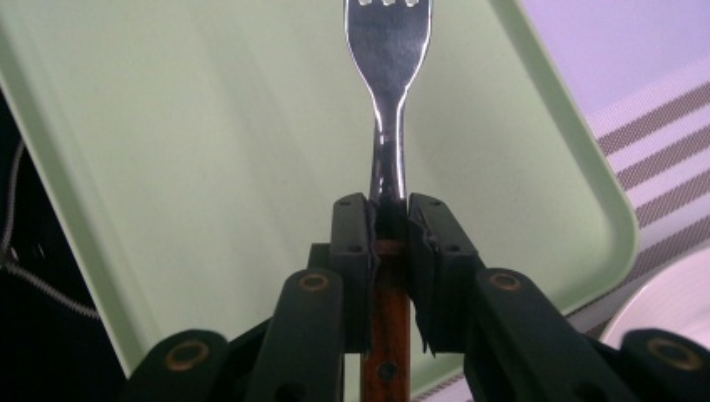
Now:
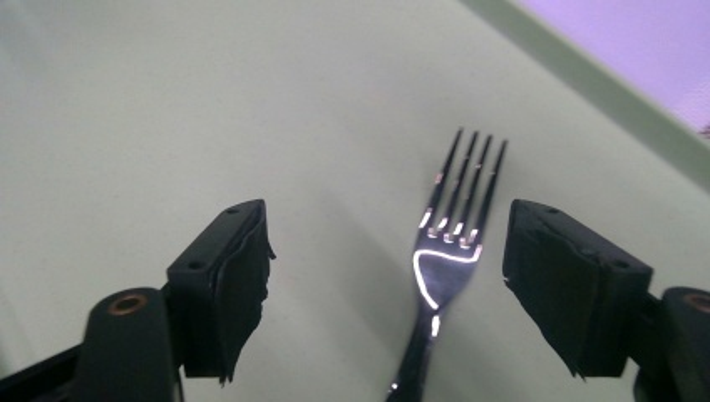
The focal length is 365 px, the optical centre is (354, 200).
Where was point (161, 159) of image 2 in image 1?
[210, 32]
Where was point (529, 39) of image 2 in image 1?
[521, 33]
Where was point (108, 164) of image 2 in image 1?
[162, 21]
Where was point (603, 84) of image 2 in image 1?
[556, 86]
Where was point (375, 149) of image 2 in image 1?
hidden
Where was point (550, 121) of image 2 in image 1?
[512, 100]
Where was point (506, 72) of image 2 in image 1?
[496, 53]
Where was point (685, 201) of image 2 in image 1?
[573, 183]
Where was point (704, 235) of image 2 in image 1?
[574, 207]
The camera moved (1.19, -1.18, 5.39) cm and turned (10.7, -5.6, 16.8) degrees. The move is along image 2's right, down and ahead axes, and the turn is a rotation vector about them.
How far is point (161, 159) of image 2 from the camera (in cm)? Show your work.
In image 1: (210, 32)
Lens distortion: small
Without the rotation = (210, 32) rotated by (-10.7, 5.6, -16.8) degrees = (227, 151)
Shift in x = 227 - 161 = 66 px
Pixels from centre = 227 - 354 = -127 px
Depth = (focal length × move right - pixels from centre × move ahead) / shift = (365 × 1.19 - (-127) × 5.39) / 66 = (434.35 - (-684.53)) / 66 = 1118.88 / 66 = 17.0 cm
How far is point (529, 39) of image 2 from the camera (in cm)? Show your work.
In image 1: (521, 33)
Lens distortion: small
Without the rotation = (521, 33) rotated by (-10.7, 5.6, -16.8) degrees = (506, 60)
Shift in x = 506 - 529 = -23 px
Pixels from centre = 506 - 354 = 152 px
Depth = (focal length × move right - pixels from centre × move ahead) / shift = (365 × 1.19 - 152 × 5.39) / (-23) = (434.35 - 819.28) / (-23) = -384.93 / (-23) = 16.7 cm
